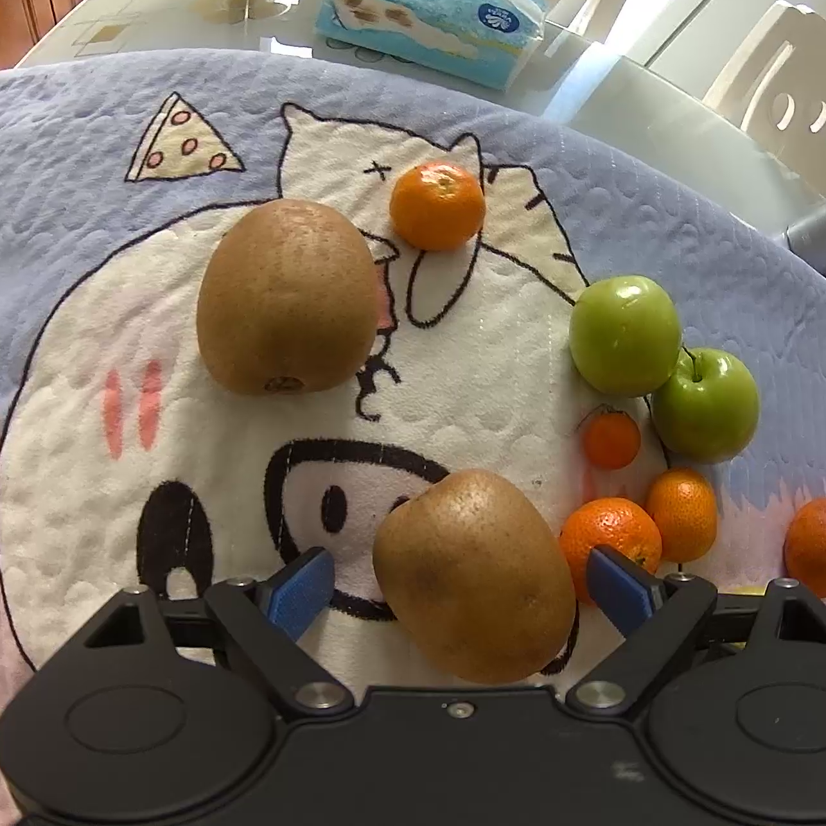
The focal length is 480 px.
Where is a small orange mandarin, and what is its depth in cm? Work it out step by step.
Location: (612, 433)
Edges: (611, 411), (611, 469)
Span in the image = 469 - 411 = 58 px
Real span ~ 2.3 cm
Depth = focal length * real span / span in the image = 480 * 2.3 / 58 = 19.0 cm
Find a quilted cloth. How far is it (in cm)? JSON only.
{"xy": [98, 462], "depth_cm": 12.7}
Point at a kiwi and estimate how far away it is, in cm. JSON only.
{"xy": [288, 314], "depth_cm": 12.0}
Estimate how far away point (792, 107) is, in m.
0.37
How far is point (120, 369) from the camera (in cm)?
13.4
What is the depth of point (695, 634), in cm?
7.6
